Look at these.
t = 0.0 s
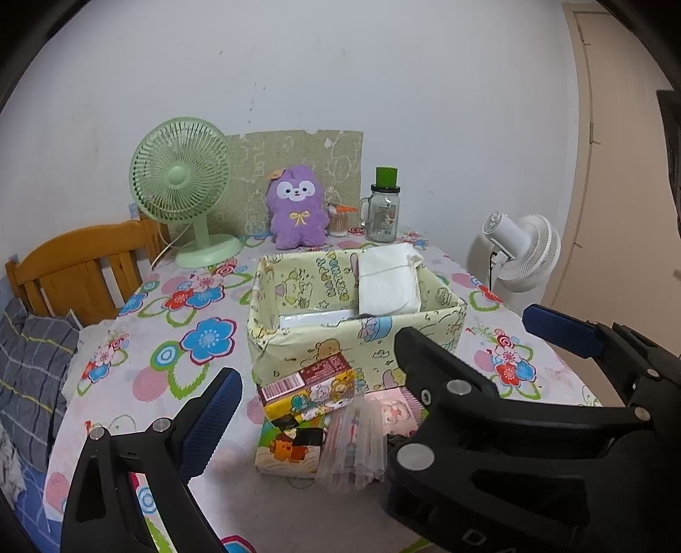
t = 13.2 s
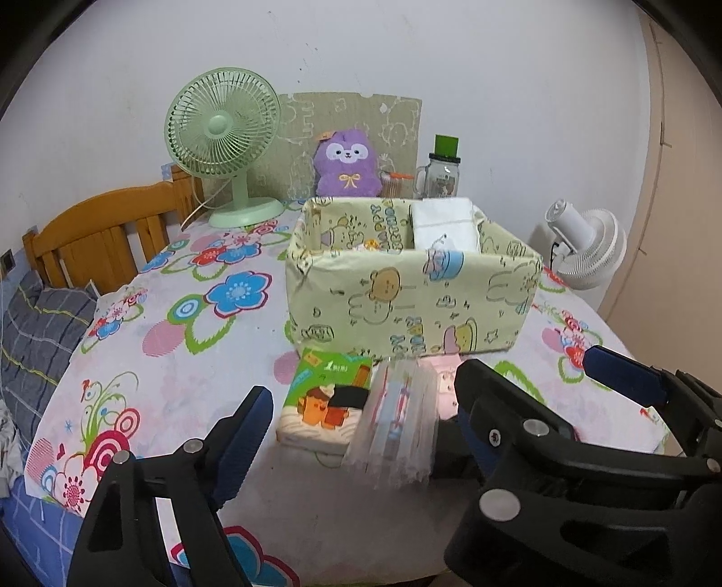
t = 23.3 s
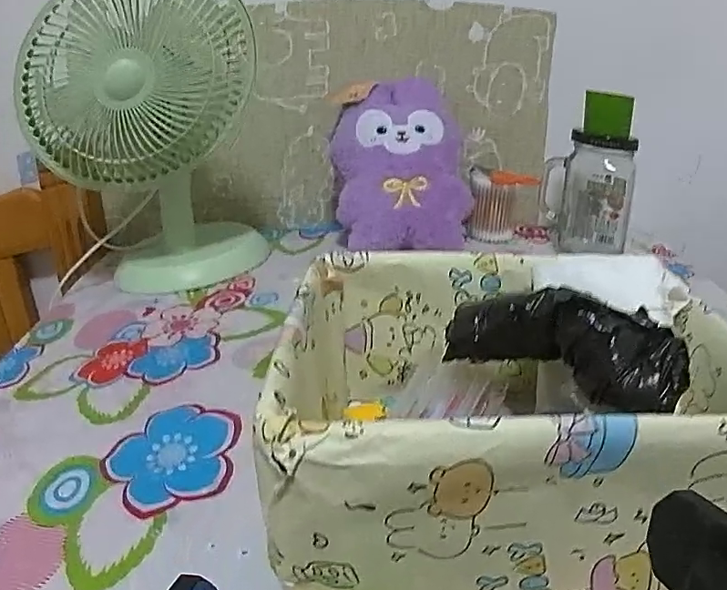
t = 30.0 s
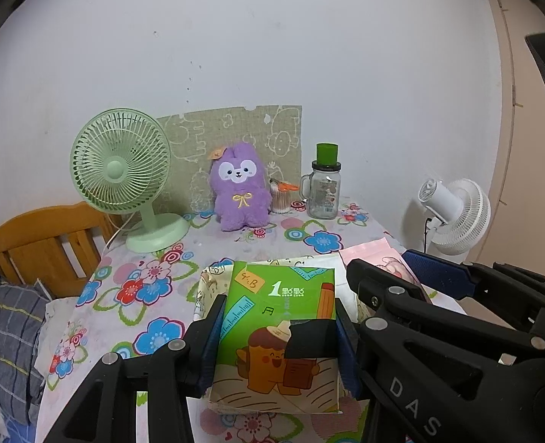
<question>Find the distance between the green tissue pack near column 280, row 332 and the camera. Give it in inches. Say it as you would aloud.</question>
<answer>four inches</answer>
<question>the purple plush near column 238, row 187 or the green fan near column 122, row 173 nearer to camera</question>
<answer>the green fan</answer>
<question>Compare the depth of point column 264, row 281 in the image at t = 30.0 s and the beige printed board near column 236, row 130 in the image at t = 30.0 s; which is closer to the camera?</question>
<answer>point column 264, row 281 in the image at t = 30.0 s</answer>
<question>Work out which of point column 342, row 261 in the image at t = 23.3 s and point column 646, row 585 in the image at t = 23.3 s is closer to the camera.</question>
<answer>point column 646, row 585 in the image at t = 23.3 s</answer>
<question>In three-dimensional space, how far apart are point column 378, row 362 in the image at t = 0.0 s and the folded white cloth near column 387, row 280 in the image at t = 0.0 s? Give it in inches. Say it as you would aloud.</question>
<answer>four inches</answer>
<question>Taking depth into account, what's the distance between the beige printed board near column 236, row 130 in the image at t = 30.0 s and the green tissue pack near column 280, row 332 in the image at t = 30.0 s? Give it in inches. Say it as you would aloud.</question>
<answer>twenty-four inches</answer>
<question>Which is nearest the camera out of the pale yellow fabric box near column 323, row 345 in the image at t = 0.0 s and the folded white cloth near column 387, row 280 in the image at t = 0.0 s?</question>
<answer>the pale yellow fabric box</answer>
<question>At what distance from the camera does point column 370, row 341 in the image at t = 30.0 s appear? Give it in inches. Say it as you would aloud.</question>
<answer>two inches</answer>
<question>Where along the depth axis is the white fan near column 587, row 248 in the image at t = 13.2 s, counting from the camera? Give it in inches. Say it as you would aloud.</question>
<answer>twenty-four inches</answer>
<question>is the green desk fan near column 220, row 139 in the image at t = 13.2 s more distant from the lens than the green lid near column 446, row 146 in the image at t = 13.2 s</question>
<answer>no</answer>
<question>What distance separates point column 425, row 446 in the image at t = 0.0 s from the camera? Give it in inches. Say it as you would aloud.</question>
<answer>two inches</answer>
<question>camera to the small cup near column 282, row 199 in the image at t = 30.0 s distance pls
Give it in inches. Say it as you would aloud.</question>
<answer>twenty-four inches</answer>
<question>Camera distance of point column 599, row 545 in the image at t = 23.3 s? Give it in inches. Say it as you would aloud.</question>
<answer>seven inches</answer>
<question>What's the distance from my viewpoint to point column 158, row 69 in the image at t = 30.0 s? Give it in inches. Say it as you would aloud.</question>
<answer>nineteen inches</answer>
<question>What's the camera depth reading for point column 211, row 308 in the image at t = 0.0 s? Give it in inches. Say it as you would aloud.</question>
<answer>fifteen inches</answer>
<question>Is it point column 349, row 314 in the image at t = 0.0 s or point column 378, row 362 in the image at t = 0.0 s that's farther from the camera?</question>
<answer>point column 349, row 314 in the image at t = 0.0 s</answer>
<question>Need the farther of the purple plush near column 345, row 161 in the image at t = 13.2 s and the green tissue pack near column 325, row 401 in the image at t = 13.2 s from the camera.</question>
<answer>the purple plush</answer>
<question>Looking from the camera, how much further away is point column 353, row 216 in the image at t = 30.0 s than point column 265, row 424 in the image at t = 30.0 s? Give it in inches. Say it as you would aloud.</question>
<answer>seventeen inches</answer>
